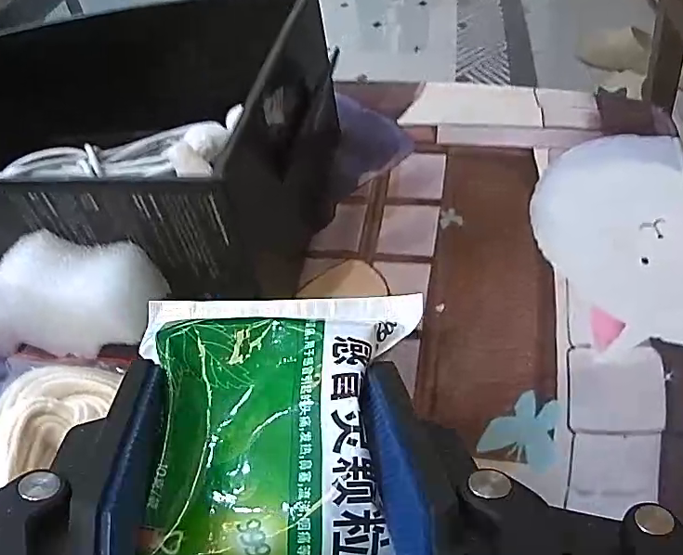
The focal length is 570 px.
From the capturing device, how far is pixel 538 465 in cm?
15.2

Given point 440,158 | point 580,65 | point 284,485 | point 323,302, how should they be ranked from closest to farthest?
point 284,485 → point 323,302 → point 440,158 → point 580,65

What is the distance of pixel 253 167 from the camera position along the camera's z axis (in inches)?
5.98

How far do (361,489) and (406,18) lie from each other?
32.4cm

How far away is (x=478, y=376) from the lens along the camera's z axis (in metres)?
0.174

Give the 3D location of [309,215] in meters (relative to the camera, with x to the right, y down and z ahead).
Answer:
(-0.012, -0.023, 0.210)

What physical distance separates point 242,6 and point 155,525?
7.70 inches

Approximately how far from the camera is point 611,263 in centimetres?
19.4

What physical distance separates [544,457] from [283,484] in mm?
88

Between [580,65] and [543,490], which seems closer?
[543,490]

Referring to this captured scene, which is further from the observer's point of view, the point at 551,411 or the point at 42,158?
the point at 42,158

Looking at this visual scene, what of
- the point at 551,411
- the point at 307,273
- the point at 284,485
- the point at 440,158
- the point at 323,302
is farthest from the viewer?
the point at 440,158

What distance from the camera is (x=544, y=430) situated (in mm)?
159

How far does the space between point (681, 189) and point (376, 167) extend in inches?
5.33

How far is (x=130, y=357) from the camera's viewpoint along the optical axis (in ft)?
0.532

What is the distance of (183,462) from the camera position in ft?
0.338

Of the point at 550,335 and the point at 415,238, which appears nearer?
the point at 550,335

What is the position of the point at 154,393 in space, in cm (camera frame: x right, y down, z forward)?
(-3.6, 2.3, 10.6)

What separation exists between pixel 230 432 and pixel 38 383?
7.4cm

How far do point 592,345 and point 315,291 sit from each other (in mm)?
98

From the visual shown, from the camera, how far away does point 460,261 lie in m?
0.203

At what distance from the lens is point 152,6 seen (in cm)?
21.5

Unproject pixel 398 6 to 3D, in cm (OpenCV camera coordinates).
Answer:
(4.3, -18.3, 35.9)
